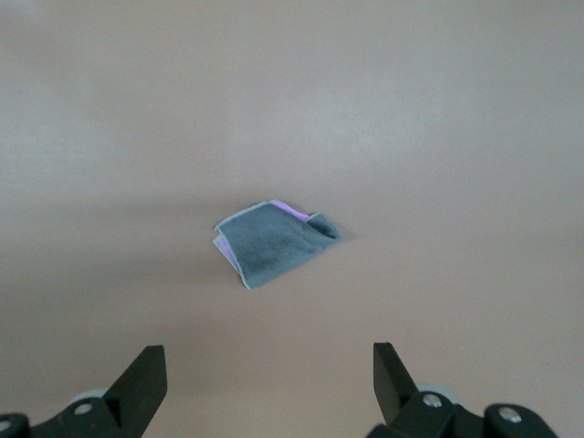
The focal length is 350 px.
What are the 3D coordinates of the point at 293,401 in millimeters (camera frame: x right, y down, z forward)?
(-2, 324, 630)

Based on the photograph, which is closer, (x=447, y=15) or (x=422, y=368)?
(x=447, y=15)

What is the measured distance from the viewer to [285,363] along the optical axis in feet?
2.030

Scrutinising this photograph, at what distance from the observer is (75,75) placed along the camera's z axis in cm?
53.7

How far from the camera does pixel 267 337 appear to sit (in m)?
0.611

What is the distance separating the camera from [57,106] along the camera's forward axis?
543 mm

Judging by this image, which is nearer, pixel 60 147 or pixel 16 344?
pixel 60 147

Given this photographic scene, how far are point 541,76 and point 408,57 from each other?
214 millimetres

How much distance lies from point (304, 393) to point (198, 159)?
44.7 cm

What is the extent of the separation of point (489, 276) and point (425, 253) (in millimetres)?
121

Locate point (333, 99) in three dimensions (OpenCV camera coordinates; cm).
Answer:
(6.1, -19.0, 55.1)

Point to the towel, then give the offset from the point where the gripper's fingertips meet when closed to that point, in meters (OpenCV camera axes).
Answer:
[278,244], offset (-0.014, -0.021, 0.413)

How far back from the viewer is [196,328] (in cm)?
60.4

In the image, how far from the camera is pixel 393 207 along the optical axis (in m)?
0.579

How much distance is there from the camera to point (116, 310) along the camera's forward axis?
0.595 m

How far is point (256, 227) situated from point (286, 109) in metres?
0.193

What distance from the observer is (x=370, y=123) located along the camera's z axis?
0.557m
